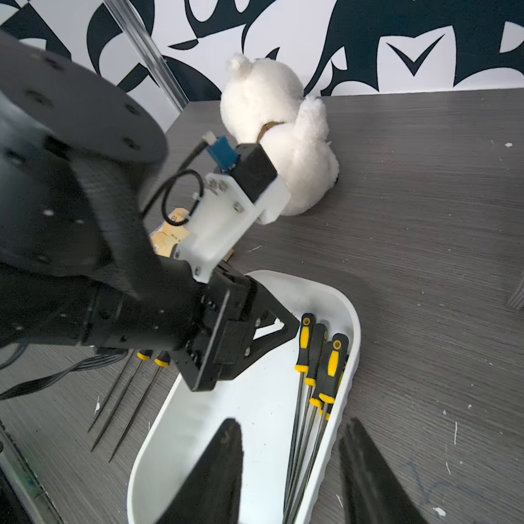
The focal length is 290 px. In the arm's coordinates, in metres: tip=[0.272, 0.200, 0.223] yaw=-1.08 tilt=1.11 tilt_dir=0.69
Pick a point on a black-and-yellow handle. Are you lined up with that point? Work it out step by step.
Black-and-yellow handle: at (304, 344)
Going straight down, the gripper lands at: (385, 466)
Gap right in the image ≈ -0.065 m
Gap up in the image ≈ 0.102 m
Image right, in the arm's axes = (cos(yaw), sin(yaw)) = (cos(-1.08), sin(-1.08)) = (0.471, -0.882)
Image up, in the arm's axes = (-sin(yaw), cos(yaw)) = (0.882, 0.471)
Move = gap right * image right + gap up * image up = -0.065 * (0.471, -0.882) + 0.102 * (0.882, 0.471) = (0.059, 0.105) m
New position = tip + move = (0.272, 0.200) + (0.059, 0.105) = (0.331, 0.305) m
Distance to move = sqrt(0.059^2 + 0.105^2) = 0.120 m
Lined up (within 0.02 m)? 0.120 >= 0.02, so no
